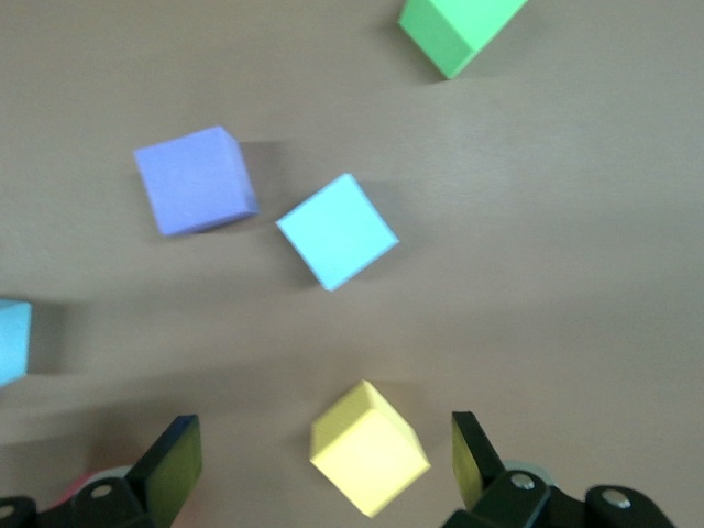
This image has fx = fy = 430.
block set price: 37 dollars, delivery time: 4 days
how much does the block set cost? 37 dollars
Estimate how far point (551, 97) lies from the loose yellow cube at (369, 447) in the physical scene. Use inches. 12.6 inches
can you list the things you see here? coloured blocks, gripper fingers, a plain grey surface
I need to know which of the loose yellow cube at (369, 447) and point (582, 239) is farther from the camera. point (582, 239)
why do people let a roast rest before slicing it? resting helps the meat hold on to its juices so it stays moist when you cut it.
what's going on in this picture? a few coloured blocks are spread out on a plain greyish surface, with two dark gripper fingers reaching in at the bottom.
